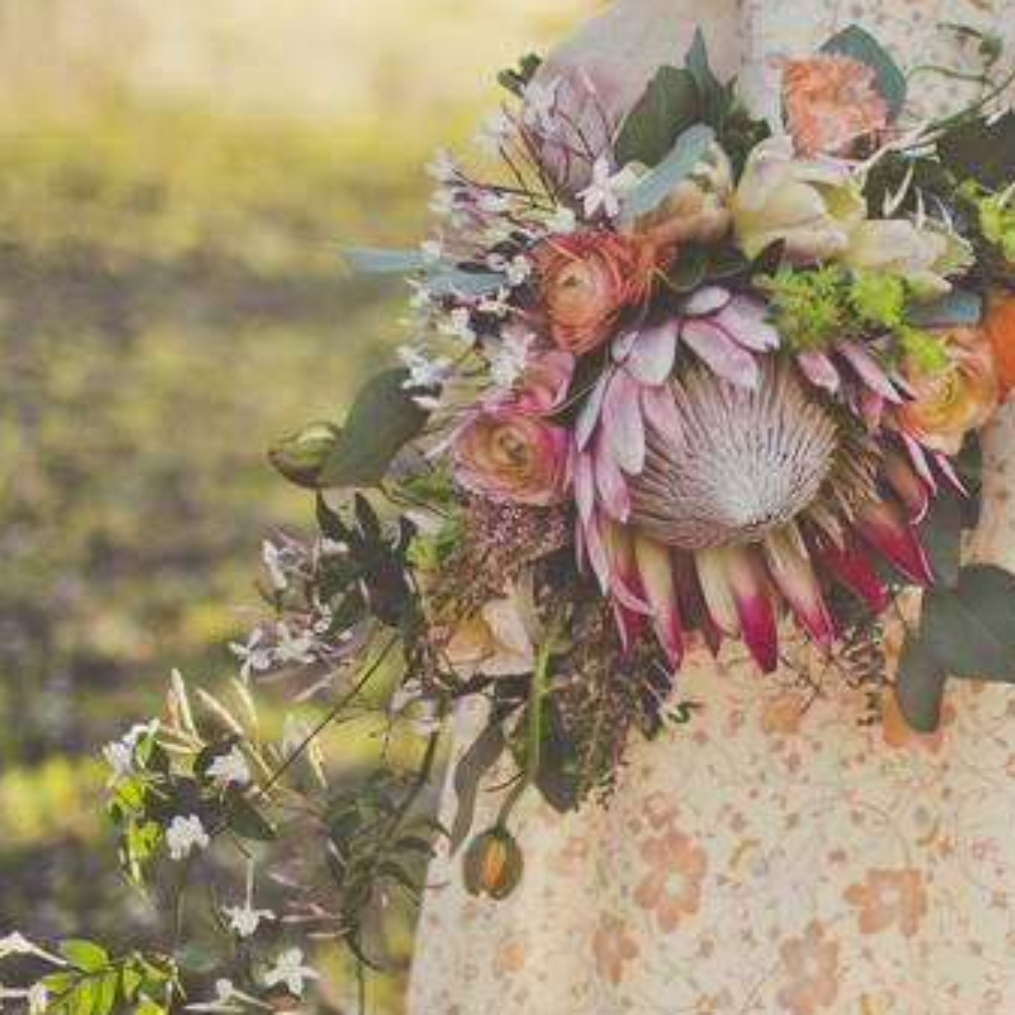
How far off is the pink protea flower at 739,480 from the bridal bouquet at 540,594? In cm, please.
12.6
How far off is the pink protea flower at 739,480 from whoever took this picture? In cm, please.
95.5
dist the surface at 799,480 to the surface at 953,296? In cm, please.
10.9
Could you estimate how far the bridal bouquet at 540,594 is from the camera? In cm, please.
102.4
Estimate the distance between the camera and the surface at 799,480. In cm, please.
97.3
How far is the surface at 549,106 located from the surface at 507,501? In cm, please.
18.3
Quick one: depth of the surface at 953,296? In cm, please.
99.4
